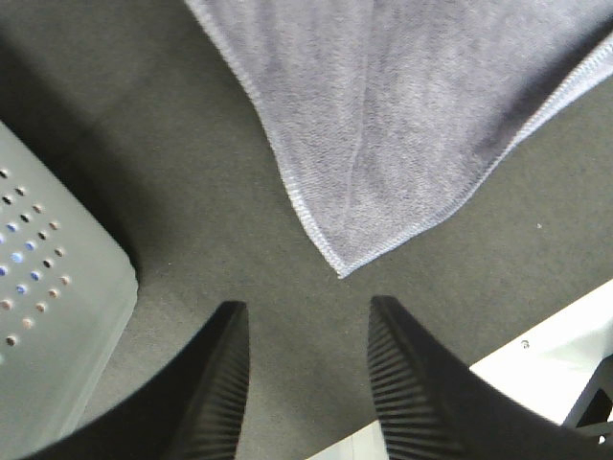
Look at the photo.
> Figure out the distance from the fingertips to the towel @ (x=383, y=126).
Something like 14.1cm.
